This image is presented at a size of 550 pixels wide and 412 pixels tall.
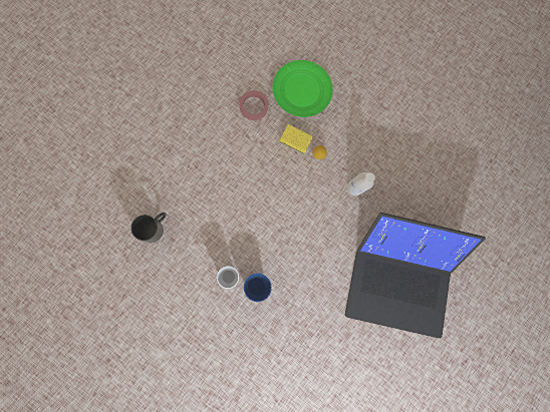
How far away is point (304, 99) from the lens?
1.436m

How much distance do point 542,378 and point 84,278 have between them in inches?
61.39

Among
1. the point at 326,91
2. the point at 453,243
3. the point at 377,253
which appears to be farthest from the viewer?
the point at 326,91

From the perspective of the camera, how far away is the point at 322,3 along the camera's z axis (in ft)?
4.954

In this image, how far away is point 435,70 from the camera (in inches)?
59.37

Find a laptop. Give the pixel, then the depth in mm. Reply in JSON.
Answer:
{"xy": [406, 274], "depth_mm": 1361}

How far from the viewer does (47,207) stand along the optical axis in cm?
129.6

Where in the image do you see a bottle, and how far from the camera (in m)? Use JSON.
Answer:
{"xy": [360, 183], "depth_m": 1.281}

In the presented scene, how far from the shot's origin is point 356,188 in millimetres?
1322

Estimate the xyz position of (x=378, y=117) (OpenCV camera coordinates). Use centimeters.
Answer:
(38.1, -32.4, 145.6)

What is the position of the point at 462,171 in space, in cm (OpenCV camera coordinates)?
(67.9, -12.4, 145.3)

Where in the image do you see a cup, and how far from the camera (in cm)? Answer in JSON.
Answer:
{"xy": [228, 277], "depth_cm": 131.2}

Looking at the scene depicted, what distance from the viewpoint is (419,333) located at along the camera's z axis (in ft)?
4.376

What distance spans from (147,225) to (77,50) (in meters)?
0.685

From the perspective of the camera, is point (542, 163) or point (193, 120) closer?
point (193, 120)

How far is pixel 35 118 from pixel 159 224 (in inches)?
23.02

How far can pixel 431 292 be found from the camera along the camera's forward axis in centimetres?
135.9

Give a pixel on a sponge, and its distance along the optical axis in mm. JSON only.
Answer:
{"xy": [295, 138], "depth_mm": 1384}

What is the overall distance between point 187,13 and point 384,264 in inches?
45.51

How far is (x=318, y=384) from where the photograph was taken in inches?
50.76
